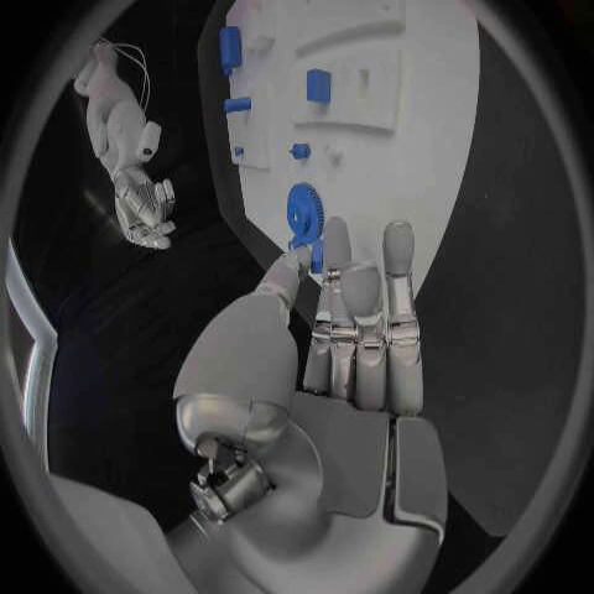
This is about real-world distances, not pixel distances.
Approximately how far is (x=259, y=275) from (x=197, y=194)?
0.871m

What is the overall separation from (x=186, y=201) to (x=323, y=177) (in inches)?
57.49

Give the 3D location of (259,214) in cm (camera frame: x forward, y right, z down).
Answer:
(33.9, -8.5, -14.2)

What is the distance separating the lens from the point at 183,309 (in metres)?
0.837

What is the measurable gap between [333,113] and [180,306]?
3.458ft

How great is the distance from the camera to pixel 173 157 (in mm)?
889

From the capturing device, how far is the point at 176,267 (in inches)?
40.32

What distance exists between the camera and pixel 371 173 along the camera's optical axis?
0.392 feet

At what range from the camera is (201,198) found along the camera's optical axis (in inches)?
47.88

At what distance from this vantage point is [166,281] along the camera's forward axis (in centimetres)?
95.0

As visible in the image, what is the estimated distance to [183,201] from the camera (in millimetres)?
1110

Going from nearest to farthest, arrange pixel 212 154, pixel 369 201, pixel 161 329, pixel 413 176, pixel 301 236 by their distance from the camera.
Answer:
pixel 413 176 < pixel 369 201 < pixel 301 236 < pixel 212 154 < pixel 161 329

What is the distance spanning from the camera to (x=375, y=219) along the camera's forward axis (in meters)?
0.136

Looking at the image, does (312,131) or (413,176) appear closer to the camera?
(413,176)

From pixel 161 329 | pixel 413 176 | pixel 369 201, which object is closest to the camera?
pixel 413 176

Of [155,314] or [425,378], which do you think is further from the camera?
[155,314]

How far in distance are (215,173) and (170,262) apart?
2.734 feet

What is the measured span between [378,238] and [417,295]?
0.195ft

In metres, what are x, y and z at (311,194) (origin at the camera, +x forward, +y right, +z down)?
(0.175, 0.014, -0.092)

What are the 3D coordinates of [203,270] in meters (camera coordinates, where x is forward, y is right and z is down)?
(1.014, -0.636, -0.145)

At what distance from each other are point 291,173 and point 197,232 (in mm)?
1431

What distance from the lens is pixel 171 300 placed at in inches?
34.27
